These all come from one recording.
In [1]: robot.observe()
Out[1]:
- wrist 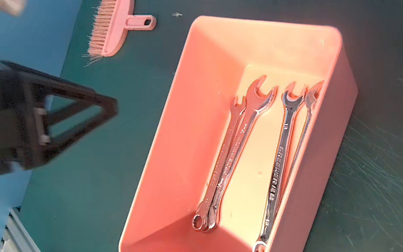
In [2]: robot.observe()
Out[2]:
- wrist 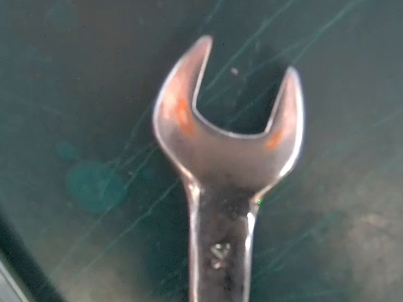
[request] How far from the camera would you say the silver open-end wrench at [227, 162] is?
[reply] 7.8cm
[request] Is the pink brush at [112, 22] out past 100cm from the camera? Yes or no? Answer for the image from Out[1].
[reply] no
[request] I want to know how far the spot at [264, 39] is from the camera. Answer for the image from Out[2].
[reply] 7.7cm
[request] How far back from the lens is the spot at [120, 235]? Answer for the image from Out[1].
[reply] 44.1cm
